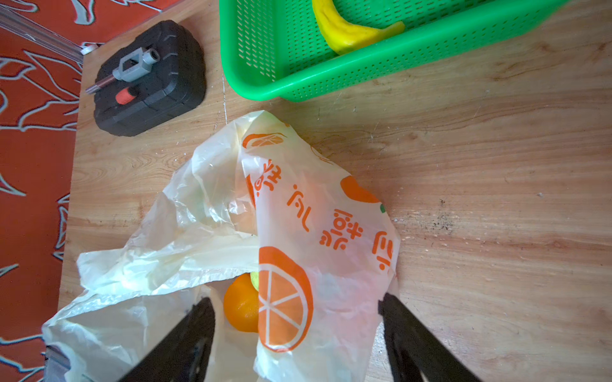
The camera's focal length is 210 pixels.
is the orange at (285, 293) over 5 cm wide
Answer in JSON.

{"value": false}

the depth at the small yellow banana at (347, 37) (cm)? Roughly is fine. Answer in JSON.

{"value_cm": 26}

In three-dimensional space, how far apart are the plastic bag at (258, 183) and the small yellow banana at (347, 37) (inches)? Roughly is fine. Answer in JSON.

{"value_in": 8}

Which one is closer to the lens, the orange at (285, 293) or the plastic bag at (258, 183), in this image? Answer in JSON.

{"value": "orange"}

